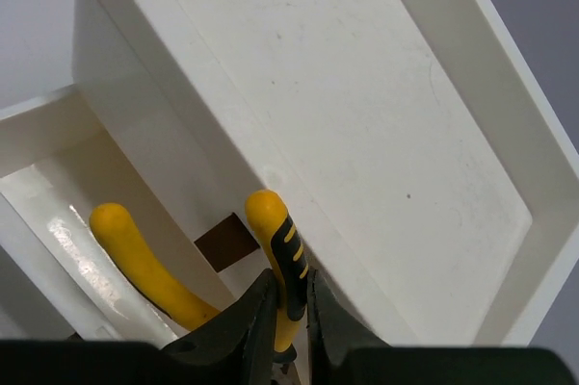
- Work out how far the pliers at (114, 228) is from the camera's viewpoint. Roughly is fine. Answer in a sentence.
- The camera sees the pliers at (114, 228) at a depth of 12 cm.
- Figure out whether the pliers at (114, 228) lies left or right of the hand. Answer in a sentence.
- The pliers at (114, 228) is positioned to the gripper's left.
